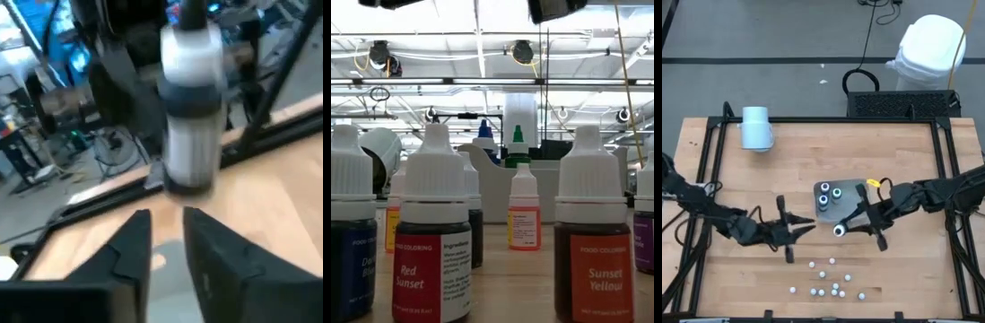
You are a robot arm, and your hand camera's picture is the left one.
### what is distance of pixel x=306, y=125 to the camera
57.1 cm

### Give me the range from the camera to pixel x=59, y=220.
72.5 cm

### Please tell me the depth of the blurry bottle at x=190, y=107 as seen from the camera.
13.7 cm

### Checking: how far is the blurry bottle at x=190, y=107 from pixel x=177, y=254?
25.7 cm

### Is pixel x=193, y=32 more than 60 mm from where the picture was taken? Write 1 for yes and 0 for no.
1

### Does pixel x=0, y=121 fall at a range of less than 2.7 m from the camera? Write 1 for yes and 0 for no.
0

